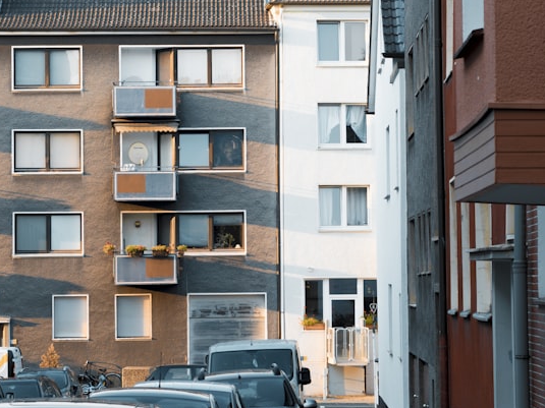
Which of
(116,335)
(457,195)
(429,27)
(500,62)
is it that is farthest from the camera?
(116,335)

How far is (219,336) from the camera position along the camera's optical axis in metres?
46.6

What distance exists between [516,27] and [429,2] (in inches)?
497

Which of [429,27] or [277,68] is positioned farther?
[277,68]

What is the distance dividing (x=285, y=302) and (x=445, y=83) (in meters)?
27.9

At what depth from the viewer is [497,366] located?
1492cm

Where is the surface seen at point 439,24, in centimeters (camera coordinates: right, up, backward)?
(230, 247, -1926)

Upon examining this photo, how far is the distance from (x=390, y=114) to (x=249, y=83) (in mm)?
17413

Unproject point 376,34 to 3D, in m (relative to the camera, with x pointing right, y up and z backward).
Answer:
(2.40, 3.93, -32.34)

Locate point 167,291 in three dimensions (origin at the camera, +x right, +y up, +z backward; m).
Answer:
(-3.49, -2.91, -46.40)

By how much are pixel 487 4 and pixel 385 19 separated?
19.7 metres

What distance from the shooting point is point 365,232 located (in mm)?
47310

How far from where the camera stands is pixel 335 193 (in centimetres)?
4733

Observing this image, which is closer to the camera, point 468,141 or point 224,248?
point 468,141

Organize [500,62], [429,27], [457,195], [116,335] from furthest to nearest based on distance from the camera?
[116,335]
[429,27]
[457,195]
[500,62]

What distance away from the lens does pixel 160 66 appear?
47.0 m

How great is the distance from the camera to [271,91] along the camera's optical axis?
154 feet

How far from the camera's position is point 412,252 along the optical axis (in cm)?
2592

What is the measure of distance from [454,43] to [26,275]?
36956 mm

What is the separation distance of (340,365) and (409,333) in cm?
2054

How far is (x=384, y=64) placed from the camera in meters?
30.4

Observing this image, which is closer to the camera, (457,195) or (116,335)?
(457,195)

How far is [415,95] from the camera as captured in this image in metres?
24.1
